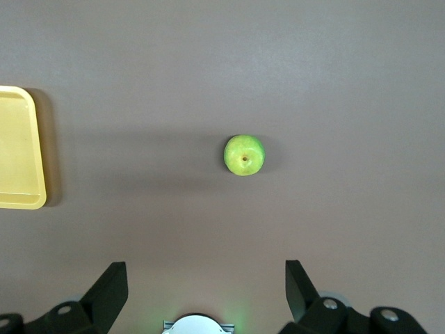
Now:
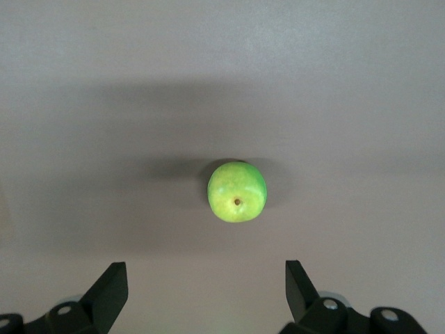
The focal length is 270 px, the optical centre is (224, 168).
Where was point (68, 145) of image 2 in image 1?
[127, 123]
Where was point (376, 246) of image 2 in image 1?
[345, 204]
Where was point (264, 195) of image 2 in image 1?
[263, 154]
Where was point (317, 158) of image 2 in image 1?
[299, 135]
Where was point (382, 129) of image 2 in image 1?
[342, 115]
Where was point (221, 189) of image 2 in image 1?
[234, 148]
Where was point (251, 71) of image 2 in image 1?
[255, 74]
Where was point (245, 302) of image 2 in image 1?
[248, 252]
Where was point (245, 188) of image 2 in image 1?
[250, 148]
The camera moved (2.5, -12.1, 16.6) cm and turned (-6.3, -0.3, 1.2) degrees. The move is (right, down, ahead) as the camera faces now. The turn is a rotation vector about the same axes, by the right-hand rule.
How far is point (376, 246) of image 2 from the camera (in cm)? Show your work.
In image 1: (345, 204)
Lens distortion: small
With the camera's turn undone = (345, 204) rotated by (6.3, 0.3, -1.2) degrees = (346, 172)
Parallax in y = 172 - 246 = -74 px
Pixels from centre = 172 - 168 = 4 px
Depth = (focal length × move down - pixels from centre × move ahead) / parallax = (270 × (-12.1) - 4 × 16.6) / (-74) = (-3267 - 66.4) / (-74) = -3333.4 / (-74) = 45.0 cm
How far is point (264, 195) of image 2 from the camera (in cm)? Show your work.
In image 1: (263, 154)
Lens distortion: small
With the camera's turn undone = (263, 154) rotated by (6.3, 0.3, -1.2) degrees = (264, 123)
Parallax in y = 123 - 195 = -72 px
Pixels from centre = 123 - 168 = -45 px
Depth = (focal length × move down - pixels from centre × move ahead) / parallax = (270 × (-12.1) - (-45) × 16.6) / (-72) = (-3267 - (-747)) / (-72) = -2520 / (-72) = 35.0 cm
